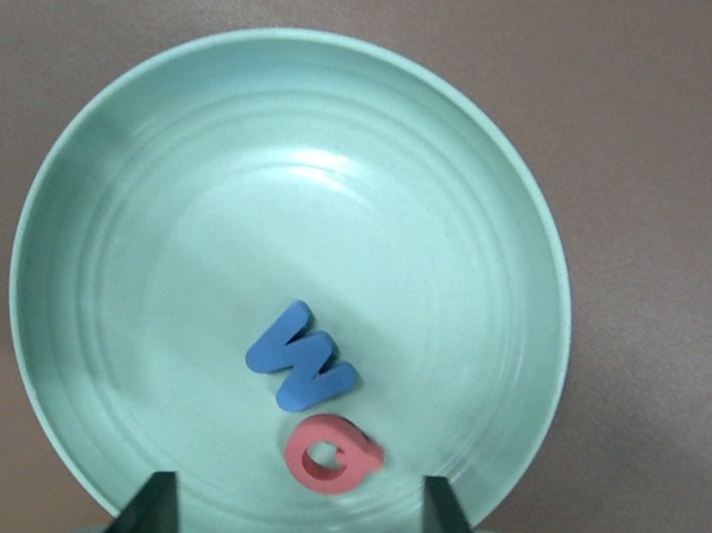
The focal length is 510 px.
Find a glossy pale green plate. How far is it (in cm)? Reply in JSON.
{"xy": [259, 169], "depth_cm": 18.6}
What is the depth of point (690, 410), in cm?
19.0
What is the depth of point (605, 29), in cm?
16.8
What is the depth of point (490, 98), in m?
0.177
